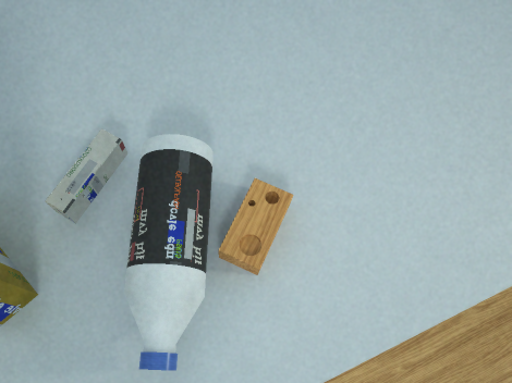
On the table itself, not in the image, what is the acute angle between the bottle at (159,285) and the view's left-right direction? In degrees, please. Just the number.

89

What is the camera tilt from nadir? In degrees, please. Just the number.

23

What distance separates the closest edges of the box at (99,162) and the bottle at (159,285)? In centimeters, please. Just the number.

3

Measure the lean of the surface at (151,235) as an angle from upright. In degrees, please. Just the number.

72

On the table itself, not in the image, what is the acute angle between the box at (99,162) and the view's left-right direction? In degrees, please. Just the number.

61

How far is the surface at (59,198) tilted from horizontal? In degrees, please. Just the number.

0

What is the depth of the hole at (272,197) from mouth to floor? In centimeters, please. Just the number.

1

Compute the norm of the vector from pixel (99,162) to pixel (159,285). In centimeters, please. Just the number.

15

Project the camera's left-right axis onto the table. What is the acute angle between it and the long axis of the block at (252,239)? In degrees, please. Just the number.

66

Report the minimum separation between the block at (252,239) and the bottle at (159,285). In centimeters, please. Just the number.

1

